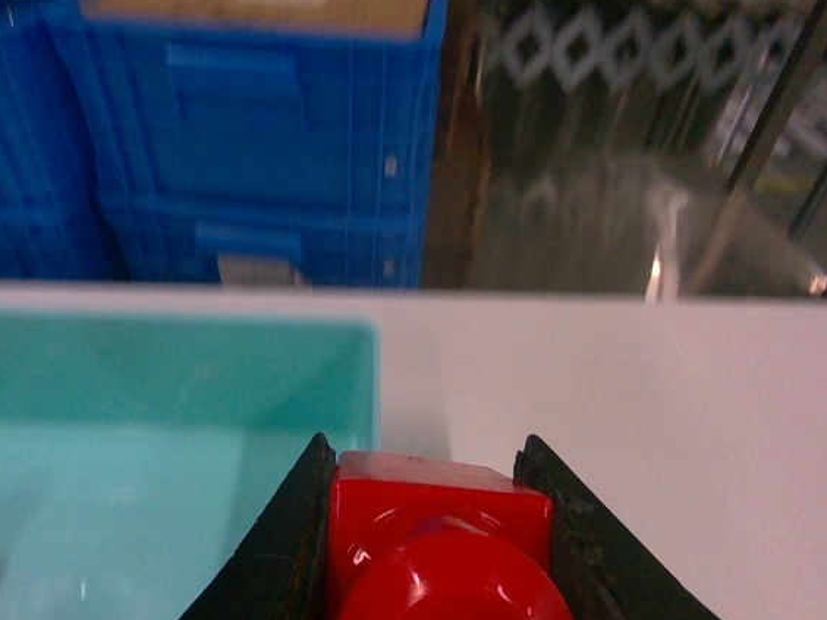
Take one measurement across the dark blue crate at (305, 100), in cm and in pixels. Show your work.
True size ≈ 30.7 cm
Opposite edges: (90, 126), (438, 84)
Size in pixels = √((438 − 90)² + (126 − 84)²) = 351 px
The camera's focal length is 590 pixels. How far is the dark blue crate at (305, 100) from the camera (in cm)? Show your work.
Depth = focal length × true size / size in pixels = 590 × 30.7 / 351 = 51.6 cm
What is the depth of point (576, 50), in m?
1.321
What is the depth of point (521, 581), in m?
0.065
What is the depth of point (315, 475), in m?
0.086
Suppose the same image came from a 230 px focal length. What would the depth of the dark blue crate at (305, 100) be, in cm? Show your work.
Depth = focal length × true size / size in pixels = 230 × 30.7 / 351 = 20.1 cm
